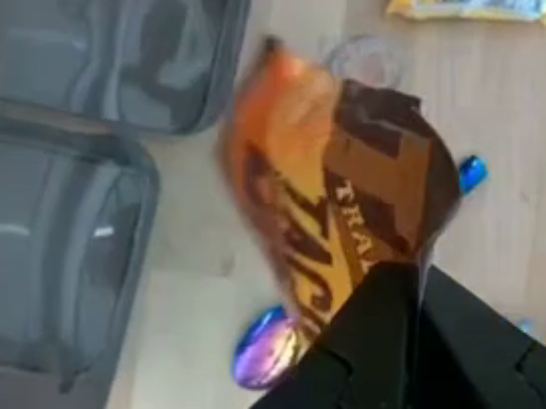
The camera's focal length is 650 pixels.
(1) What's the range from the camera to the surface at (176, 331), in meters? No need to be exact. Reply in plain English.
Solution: The surface at (176, 331) appears at a camera distance of 0.38 meters.
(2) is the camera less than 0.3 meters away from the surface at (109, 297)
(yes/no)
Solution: no
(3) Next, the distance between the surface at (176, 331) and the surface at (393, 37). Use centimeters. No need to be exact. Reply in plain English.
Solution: The distance separating the surface at (176, 331) and the surface at (393, 37) is roughly 22 centimeters.
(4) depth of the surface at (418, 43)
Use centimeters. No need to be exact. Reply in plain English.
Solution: In camera coordinates, the surface at (418, 43) has a depth of 40 centimeters.
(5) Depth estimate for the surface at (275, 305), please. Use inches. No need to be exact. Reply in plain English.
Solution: The depth of the surface at (275, 305) is 15 inches.
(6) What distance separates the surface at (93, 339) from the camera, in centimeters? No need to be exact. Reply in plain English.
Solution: The distance between the lens and the surface at (93, 339) is 37 centimeters.
